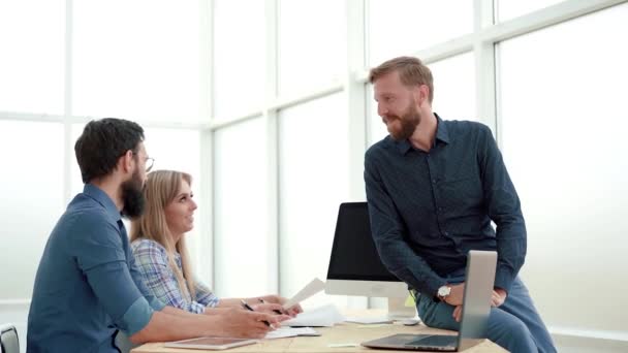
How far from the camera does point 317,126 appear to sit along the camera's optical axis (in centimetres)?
594

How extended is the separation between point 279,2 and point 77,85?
6.35 feet

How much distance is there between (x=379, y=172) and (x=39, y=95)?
15.6ft

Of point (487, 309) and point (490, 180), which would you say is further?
point (490, 180)

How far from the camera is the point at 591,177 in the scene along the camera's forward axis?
11.7ft

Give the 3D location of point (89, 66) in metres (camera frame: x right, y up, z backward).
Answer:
(-1.99, 0.97, -7.00)

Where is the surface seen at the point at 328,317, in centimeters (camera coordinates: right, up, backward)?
(5, -50, -280)

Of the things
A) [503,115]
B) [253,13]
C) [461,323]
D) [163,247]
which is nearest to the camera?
[461,323]

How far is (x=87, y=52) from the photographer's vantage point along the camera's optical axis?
6996 mm

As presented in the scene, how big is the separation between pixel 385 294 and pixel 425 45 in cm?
192

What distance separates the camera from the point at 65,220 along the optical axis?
2527 mm

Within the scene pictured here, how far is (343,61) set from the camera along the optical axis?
545cm

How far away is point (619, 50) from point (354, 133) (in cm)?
206

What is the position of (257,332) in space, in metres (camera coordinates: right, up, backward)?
(-0.17, -0.48, -2.41)

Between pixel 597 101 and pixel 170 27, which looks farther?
pixel 170 27

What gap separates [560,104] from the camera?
12.3 feet

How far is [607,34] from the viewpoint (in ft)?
11.5

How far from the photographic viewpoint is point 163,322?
7.95ft

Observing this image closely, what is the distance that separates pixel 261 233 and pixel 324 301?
1.15m

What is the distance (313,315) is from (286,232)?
11.7 ft

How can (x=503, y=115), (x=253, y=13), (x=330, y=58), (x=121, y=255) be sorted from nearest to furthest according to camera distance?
(x=121, y=255) → (x=503, y=115) → (x=330, y=58) → (x=253, y=13)

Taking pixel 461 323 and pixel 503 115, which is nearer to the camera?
pixel 461 323

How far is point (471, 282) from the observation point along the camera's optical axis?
6.84 feet
